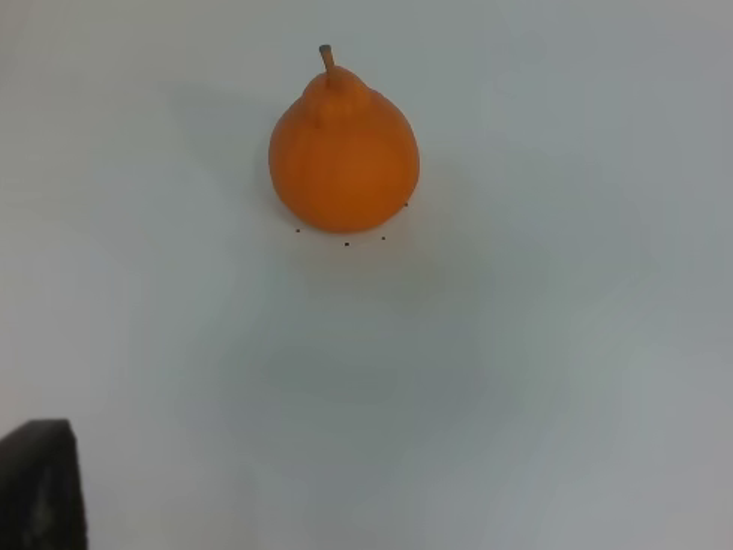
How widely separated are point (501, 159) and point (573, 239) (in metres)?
0.068

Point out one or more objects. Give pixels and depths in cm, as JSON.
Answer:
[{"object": "orange", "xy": [342, 158], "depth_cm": 41.9}]

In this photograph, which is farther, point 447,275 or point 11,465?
point 447,275

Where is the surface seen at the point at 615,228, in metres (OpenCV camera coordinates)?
(0.126, -0.024, 0.460)

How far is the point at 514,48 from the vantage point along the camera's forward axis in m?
0.565

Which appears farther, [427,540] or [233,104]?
[233,104]

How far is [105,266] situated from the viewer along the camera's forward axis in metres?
0.438

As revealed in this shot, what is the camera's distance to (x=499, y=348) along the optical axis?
0.407 meters

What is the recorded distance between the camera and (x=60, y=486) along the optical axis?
11.4cm

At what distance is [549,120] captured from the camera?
0.519 metres

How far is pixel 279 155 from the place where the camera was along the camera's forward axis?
0.437 m

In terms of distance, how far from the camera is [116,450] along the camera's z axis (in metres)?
0.371

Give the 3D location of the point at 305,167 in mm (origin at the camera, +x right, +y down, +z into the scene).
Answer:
(-29, -51, 426)

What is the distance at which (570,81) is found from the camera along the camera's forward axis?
544mm

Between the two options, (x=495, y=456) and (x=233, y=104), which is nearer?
(x=495, y=456)

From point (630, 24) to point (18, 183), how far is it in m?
0.381

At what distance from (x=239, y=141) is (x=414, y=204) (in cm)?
10.6

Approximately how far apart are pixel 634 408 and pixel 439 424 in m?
0.084
